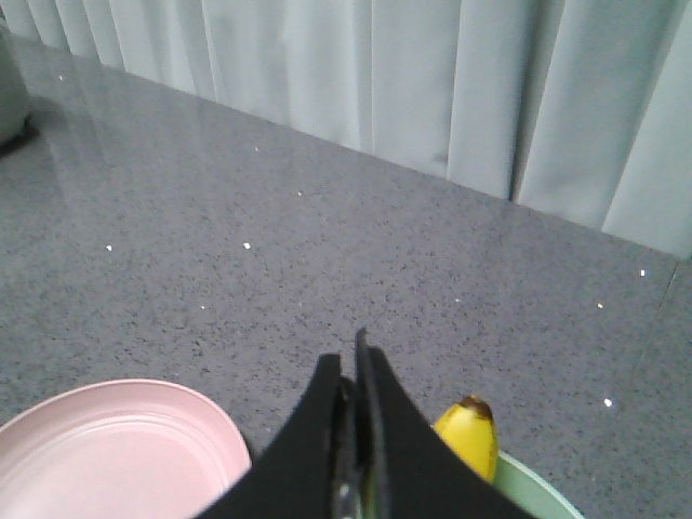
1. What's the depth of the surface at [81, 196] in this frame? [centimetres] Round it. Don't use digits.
sixty-six centimetres
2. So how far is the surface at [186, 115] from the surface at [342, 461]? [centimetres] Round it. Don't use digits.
eighty-six centimetres
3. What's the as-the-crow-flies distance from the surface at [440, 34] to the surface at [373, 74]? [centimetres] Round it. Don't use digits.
eleven centimetres
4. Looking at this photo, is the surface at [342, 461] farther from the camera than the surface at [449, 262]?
no
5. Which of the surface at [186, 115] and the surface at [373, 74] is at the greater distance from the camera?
the surface at [186, 115]
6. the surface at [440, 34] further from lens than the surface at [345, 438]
yes
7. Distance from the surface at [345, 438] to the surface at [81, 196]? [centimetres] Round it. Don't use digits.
sixty-six centimetres
